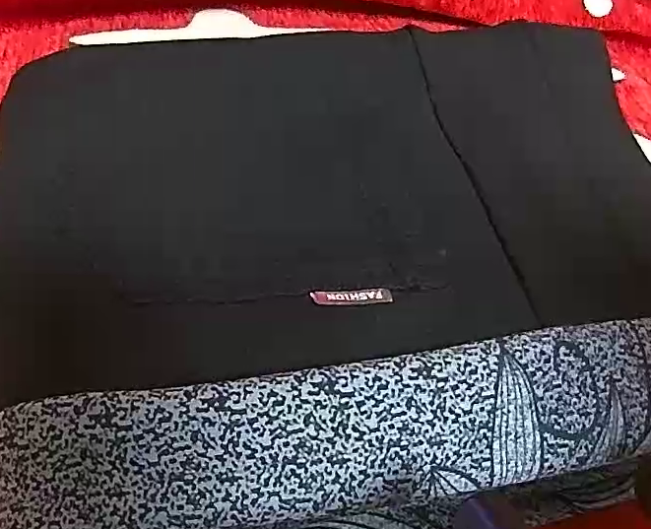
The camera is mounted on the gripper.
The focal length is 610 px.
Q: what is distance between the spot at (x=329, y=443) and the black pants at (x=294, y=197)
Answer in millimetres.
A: Around 82 millimeters.
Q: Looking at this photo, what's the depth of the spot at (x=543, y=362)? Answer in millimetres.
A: Around 154 millimeters.
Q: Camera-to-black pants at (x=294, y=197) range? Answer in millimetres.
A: Around 184 millimeters.
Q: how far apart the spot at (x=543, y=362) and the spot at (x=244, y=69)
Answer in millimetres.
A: Around 149 millimeters.
